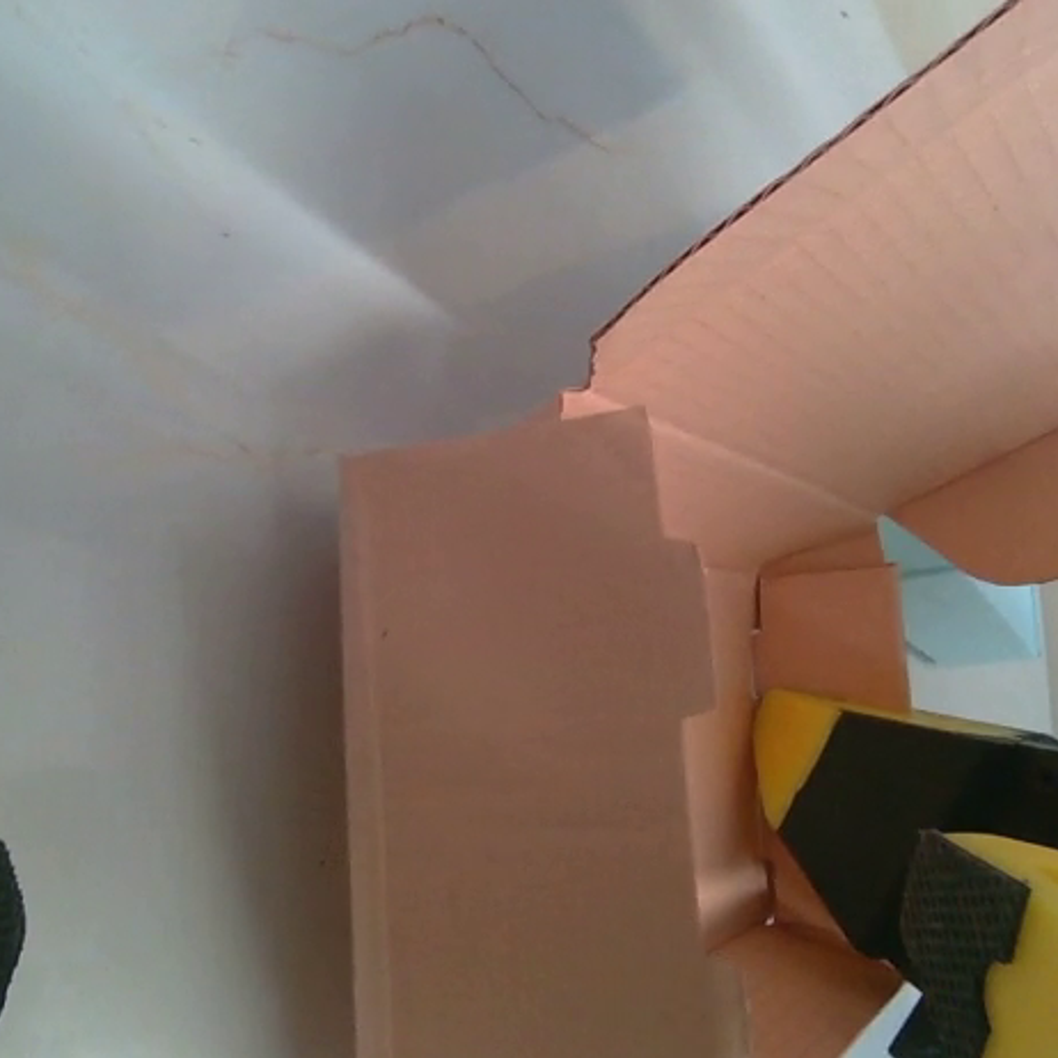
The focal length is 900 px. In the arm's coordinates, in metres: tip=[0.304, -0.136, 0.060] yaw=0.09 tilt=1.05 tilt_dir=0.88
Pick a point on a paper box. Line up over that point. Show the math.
Paper box: pixel (926, 337)
Going straight down, the gripper lands at: (195, 854)
Gap right in the image ≈ 0.078 m
Gap up in the image ≈ 0.079 m
Image right, in the arm's axes = (cos(yaw), sin(yaw)) = (cos(0.09), sin(0.09)) = (0.996, 0.090)
Image up, in the arm's axes = (-sin(yaw), cos(yaw)) = (-0.090, 0.996)
Move = gap right × image right + gap up × image up = 0.078 × (0.996, 0.090) + 0.079 × (-0.090, 0.996) = (0.071, 0.086) m
Goal = tip + move = (0.304, -0.136) + (0.071, 0.086) = (0.375, -0.050) m
Distance to move = √(0.071² + 0.086²) = 0.112 m
Lined up already (within 0.02 m)? 0.112 ≥ 0.02, so no
